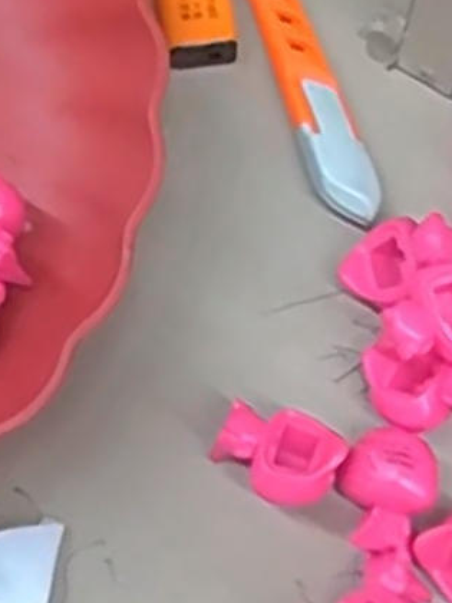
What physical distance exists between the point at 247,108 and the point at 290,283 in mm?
59

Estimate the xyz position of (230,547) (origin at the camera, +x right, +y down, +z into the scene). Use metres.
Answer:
(0.001, 0.067, 0.311)

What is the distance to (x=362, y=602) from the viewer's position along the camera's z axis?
293mm

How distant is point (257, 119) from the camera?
35.4 cm

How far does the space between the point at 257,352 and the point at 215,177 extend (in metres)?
0.059

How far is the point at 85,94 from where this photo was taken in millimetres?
328

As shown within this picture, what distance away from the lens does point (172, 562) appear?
1.018ft

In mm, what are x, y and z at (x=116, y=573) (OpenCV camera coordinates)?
(-29, 73, 308)

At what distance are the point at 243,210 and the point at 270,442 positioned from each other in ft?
0.258

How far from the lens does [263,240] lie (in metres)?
0.341

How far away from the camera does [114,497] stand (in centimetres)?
31.5

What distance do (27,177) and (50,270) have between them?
0.104 ft

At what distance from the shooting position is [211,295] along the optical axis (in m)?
0.332

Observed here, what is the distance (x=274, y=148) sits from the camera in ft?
1.153

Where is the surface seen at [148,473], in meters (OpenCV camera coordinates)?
(-0.021, 0.047, 0.317)

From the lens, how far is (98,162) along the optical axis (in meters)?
0.319
